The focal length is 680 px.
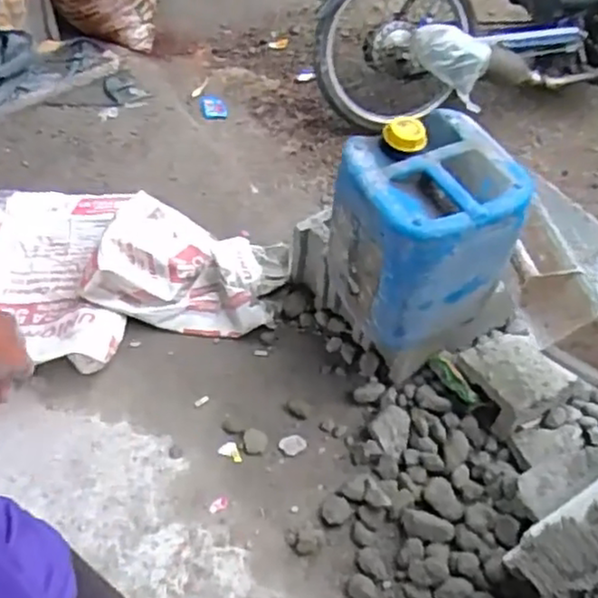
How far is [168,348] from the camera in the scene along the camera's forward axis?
5.440 ft

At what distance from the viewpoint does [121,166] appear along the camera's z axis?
211.6cm

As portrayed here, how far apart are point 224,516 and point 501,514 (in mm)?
542

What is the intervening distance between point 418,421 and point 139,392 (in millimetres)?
629

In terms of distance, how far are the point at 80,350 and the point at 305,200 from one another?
0.862 m

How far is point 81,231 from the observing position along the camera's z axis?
192.0cm

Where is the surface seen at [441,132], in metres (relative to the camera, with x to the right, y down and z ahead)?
(0.261, -0.308, 1.261)

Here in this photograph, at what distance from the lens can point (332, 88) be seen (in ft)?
7.451

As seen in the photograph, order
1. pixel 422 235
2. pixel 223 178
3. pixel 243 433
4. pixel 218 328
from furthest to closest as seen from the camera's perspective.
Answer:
pixel 223 178 → pixel 218 328 → pixel 243 433 → pixel 422 235

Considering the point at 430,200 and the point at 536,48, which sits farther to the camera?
the point at 536,48

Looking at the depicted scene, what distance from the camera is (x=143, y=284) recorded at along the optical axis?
1.691 m

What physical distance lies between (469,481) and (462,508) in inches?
2.30

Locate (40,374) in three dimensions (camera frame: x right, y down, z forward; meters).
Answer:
(-0.613, 0.177, 1.584)

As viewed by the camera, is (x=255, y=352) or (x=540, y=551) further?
(x=255, y=352)

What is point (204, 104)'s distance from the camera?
2376 mm

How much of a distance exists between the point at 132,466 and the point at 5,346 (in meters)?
0.898

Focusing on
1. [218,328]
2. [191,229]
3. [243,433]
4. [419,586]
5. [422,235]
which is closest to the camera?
[422,235]

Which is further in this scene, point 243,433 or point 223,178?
point 223,178

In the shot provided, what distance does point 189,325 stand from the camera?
168.9 centimetres

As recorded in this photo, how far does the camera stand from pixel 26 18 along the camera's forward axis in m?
2.315

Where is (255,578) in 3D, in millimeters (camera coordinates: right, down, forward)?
(-87, 531, 1347)

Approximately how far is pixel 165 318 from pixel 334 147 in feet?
3.182

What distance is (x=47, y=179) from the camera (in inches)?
83.00
